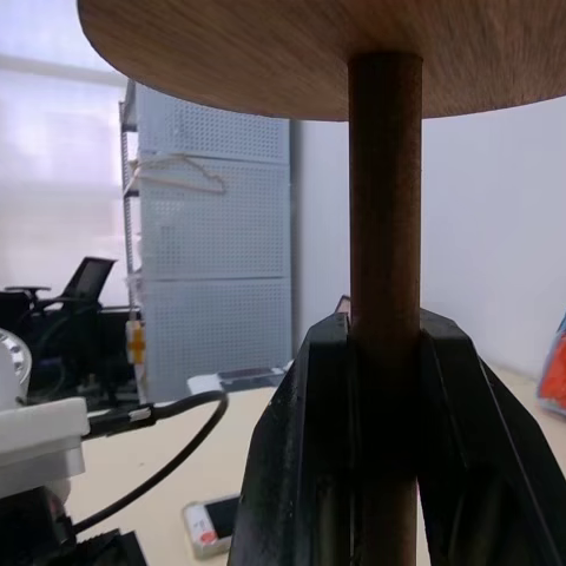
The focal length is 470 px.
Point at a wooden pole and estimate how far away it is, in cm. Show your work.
Pixel: (383, 79)
Edge pixels: (351, 309), (418, 309)
Apparent span = 418 − 351 = 67 px
Physical span ≈ 1.1 cm
Distance from the camera = focal length × physical span ÷ apparent span = 470 × 1.1 ÷ 67 = 7.7 cm
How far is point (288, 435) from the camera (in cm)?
6.3
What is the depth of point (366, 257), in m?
0.079
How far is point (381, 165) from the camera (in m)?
0.079
